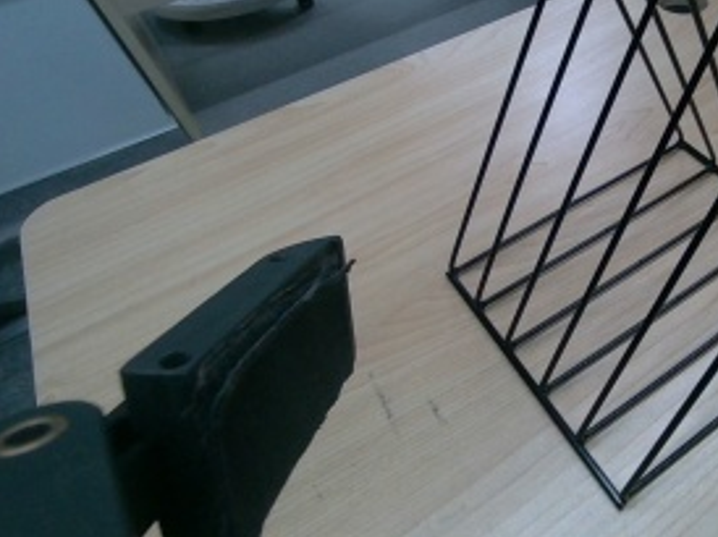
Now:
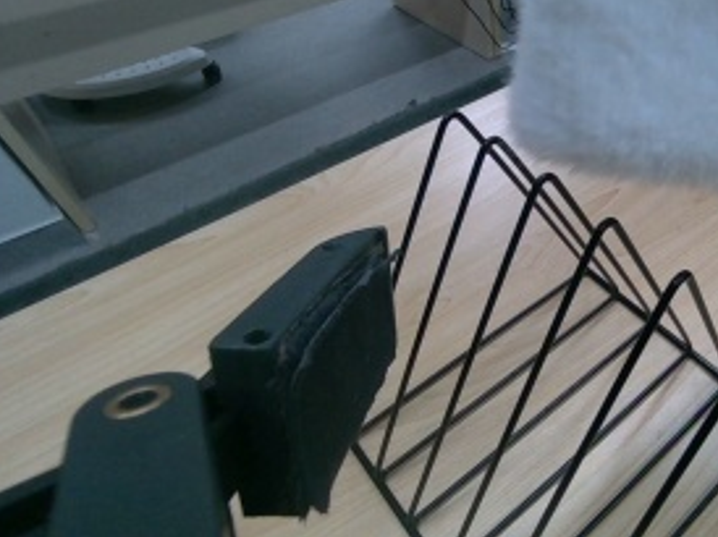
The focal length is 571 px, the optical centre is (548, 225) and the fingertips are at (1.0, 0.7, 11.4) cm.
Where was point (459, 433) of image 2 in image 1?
[551, 279]
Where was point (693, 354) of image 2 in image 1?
out of view
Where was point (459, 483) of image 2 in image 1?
[550, 321]
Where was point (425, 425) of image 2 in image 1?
[519, 269]
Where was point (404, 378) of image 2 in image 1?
[501, 227]
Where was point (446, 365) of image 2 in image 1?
[539, 220]
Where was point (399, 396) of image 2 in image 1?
[496, 242]
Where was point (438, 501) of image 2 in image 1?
[532, 333]
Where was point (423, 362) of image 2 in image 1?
[517, 217]
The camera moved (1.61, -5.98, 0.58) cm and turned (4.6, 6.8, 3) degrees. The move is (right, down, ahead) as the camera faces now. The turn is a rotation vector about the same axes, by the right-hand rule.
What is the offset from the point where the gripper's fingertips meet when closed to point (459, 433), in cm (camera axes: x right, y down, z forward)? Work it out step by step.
Same point in image 1: (551, 279)
Lens distortion: small
With the camera's turn undone = (551, 279) rotated by (-4.6, -6.8, -3) degrees = (487, 328)
Disparity in y = 328 - 433 = -105 px
Pixels from centre = 328 - 225 = 103 px
Depth = (focal length * move down - pixels from centre * move ahead) / disparity = (571 * (-5.98) - 103 * 0.58) / (-105) = (-3414.58 - 59.74) / (-105) = -3474.32 / (-105) = 33.1 cm
Right of the camera = (x - centre x) * depth / focal length = (459 - 548) * 33.1 / 571 = -5.2 cm
Down from the camera = (y - centre y) * depth / focal length = (433 - 225) * 33.1 / 571 = 12.1 cm
From the fingertips = (right, down, depth) - fingertips = (-5.2, 12.1, 33.1) - (1.0, 0.7, 11.4) = (-6.2, 11.4, 21.7) cm
If I closed now, would that point be between the fingertips? no
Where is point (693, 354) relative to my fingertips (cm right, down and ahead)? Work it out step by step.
Same point in image 1: out of view, so can't triangulate
Depth ≈ 35.5 cm
Right of the camera = (x - centre x) * depth / focal length = (693 - 548) * 35.5 / 571 = 9.0 cm
Down from the camera = (y - centre y) * depth / focal length = (354 - 225) * 35.5 / 571 = 8.0 cm
From the fingertips = (right, down, depth) - fingertips = (9.0, 8.0, 35.5) - (1.0, 0.7, 11.4) = (8.0, 7.3, 24.1) cm
If I closed now, would that point be between the fingertips? no
